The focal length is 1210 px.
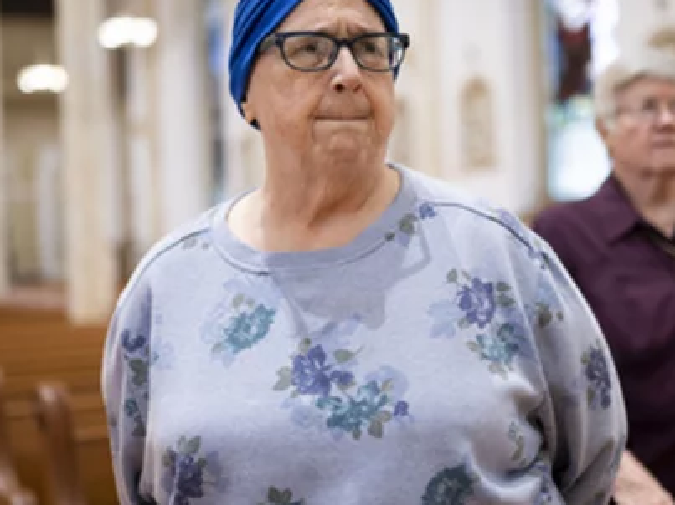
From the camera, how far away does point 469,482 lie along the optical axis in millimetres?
1237

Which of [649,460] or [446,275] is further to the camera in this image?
[649,460]

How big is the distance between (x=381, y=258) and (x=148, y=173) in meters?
18.9

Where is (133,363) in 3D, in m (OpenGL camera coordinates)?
(-0.24, -0.13, -1.42)

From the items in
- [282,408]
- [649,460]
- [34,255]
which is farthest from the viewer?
[34,255]

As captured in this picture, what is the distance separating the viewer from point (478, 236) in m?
1.33

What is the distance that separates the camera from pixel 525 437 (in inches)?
51.1

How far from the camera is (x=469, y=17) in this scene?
11922 millimetres

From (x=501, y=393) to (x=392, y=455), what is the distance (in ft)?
0.45

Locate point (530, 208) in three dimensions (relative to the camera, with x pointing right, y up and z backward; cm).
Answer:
(186, 43, -1165)

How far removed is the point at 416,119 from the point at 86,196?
12.0 feet

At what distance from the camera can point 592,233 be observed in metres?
2.13

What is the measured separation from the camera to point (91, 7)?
32.4ft

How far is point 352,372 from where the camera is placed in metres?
1.25

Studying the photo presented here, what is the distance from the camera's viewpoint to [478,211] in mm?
1357

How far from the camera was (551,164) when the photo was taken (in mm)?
11865

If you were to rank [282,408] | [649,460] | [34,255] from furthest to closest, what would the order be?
[34,255]
[649,460]
[282,408]

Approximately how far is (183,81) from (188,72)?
17 cm

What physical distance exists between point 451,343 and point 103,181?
9.06 metres

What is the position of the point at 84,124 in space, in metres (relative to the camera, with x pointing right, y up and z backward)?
(-2.03, 1.03, -9.76)

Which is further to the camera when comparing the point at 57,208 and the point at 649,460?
the point at 57,208

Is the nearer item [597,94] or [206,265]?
[206,265]

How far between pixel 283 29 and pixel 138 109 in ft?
63.9
